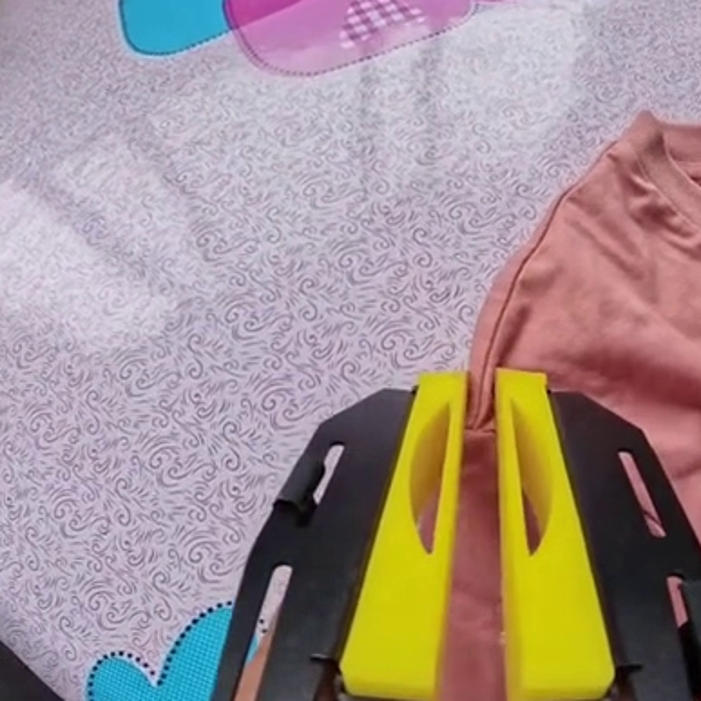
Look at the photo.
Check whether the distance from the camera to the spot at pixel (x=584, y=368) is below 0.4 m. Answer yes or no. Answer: Yes.
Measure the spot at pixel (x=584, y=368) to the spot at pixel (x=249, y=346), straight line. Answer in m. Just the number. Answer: 0.134
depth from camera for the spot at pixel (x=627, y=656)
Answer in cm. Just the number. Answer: 5.5
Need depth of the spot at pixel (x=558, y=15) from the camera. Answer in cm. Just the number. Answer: 25.0
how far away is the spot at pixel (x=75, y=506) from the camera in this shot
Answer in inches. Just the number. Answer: 7.8
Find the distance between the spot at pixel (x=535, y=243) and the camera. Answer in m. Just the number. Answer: 0.201
